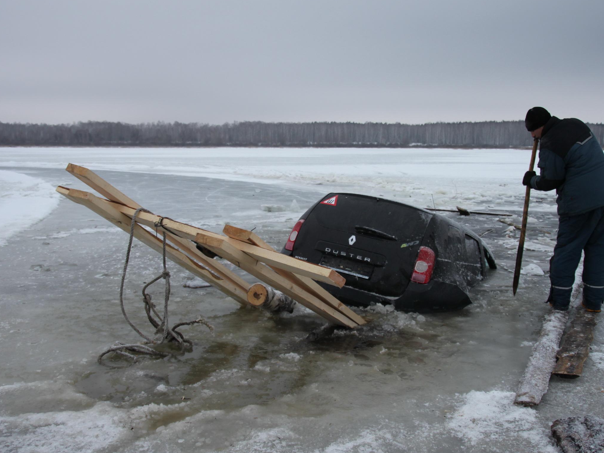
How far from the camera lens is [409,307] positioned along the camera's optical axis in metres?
4.66

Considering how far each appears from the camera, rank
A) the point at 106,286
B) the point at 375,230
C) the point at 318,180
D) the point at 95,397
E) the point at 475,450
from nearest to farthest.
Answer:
the point at 475,450 < the point at 95,397 < the point at 375,230 < the point at 106,286 < the point at 318,180

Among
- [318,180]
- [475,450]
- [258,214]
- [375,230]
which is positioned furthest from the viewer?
[318,180]

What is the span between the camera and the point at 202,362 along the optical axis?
380 centimetres

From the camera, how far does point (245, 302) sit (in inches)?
196

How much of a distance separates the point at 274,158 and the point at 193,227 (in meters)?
38.1

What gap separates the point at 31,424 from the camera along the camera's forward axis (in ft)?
9.56

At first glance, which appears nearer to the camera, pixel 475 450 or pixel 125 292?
pixel 475 450

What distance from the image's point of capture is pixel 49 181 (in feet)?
62.2

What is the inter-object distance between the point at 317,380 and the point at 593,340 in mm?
2483

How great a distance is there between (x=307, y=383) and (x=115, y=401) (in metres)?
1.22

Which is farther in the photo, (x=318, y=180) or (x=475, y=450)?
(x=318, y=180)

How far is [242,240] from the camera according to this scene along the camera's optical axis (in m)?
3.48

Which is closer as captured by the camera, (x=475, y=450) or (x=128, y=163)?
(x=475, y=450)

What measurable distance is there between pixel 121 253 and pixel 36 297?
212cm

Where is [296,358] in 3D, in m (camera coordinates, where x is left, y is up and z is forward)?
(0.04, -1.01, 3.88)

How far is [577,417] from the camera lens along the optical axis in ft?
9.46

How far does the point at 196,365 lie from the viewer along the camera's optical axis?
3.75 meters

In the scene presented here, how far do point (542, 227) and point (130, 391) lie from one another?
9364 millimetres

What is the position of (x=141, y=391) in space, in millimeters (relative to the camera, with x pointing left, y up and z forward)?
(1036, -1066, 3335)

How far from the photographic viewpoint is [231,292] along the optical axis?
15.4 feet

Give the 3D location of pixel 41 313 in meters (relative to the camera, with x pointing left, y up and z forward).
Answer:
(2.45, -0.82, 4.88)

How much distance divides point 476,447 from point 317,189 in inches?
582
